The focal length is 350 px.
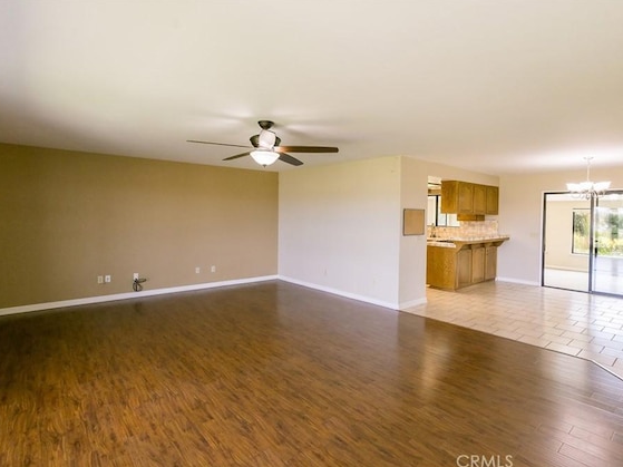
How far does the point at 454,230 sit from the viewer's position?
777cm

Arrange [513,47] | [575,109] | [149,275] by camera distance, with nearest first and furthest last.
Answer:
[513,47] < [575,109] < [149,275]

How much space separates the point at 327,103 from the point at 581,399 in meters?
3.25

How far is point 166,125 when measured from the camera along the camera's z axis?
155 inches

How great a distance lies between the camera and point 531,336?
421cm

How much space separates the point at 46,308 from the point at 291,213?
4.54 meters

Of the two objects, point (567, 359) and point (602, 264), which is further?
point (602, 264)

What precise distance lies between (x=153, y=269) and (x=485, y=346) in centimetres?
560

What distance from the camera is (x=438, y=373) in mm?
3238

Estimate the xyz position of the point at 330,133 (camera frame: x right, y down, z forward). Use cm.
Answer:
(23, -117, 406)

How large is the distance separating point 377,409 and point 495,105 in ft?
8.93

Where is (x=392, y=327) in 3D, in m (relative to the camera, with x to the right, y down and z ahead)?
(1.11, 1.27, 4.66)

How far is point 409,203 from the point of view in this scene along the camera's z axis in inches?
221

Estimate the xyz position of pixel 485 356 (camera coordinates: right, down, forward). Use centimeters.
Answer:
(187, 131, 362)

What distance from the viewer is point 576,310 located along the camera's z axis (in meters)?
5.36

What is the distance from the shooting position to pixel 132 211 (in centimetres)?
629

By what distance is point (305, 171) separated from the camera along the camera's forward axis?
24.0ft

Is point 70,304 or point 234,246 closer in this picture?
point 70,304

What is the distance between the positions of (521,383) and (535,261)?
5344 millimetres

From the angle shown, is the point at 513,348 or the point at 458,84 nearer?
the point at 458,84

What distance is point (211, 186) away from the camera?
7.11 metres

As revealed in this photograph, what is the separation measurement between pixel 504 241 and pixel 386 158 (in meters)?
4.20

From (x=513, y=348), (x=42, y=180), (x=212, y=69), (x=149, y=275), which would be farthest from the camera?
(x=149, y=275)
